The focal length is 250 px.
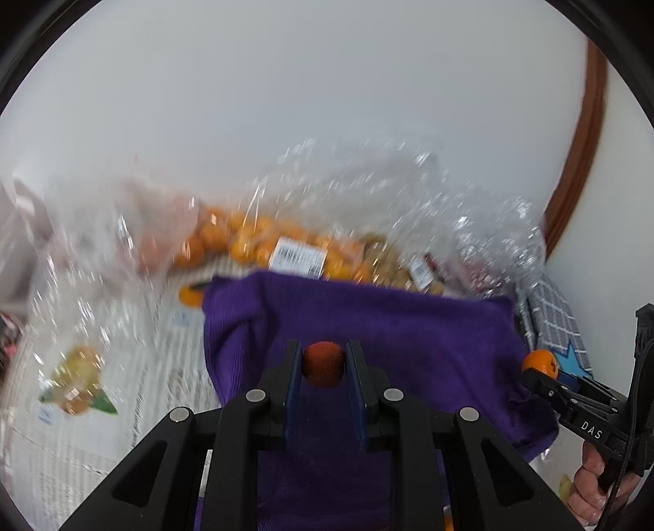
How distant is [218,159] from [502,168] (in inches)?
19.53

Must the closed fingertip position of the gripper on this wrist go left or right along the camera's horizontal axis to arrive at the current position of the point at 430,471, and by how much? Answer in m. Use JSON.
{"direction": "right", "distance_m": 0.026}

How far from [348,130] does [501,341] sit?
35.4 cm

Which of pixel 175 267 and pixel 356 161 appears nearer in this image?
pixel 175 267

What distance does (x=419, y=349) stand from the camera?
24.9 centimetres

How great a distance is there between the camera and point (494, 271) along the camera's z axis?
0.320 meters

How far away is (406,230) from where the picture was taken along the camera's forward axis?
12.62 inches

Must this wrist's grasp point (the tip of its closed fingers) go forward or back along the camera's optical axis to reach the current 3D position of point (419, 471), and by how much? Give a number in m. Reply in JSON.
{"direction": "back", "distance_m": 0.087}

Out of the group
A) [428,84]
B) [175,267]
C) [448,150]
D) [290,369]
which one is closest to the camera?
[290,369]

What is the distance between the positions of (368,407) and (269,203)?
260 millimetres

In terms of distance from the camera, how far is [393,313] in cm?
26.5

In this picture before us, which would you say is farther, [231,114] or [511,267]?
[511,267]

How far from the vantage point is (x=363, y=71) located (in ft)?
0.792

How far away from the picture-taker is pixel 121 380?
0.467 feet

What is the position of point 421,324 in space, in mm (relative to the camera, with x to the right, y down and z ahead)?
(114, 48, 273)

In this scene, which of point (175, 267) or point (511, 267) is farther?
point (511, 267)

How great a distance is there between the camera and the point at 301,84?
0.244 meters

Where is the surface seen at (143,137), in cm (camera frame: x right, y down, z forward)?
(-24.4, -19.8, 23.4)

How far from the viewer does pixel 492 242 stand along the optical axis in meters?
0.309

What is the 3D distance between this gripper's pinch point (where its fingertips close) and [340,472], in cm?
10.0

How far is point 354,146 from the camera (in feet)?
0.913

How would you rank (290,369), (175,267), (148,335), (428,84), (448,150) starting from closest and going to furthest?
(290,369) → (148,335) → (175,267) → (428,84) → (448,150)

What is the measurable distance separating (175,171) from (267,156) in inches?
5.19

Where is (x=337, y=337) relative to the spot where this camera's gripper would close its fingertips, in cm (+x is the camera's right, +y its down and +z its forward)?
(1.4, 1.7, 10.6)

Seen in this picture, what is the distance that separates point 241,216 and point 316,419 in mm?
229

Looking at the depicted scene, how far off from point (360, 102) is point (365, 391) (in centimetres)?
34.2

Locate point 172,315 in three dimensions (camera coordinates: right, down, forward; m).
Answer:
(-0.141, 0.031, 0.204)
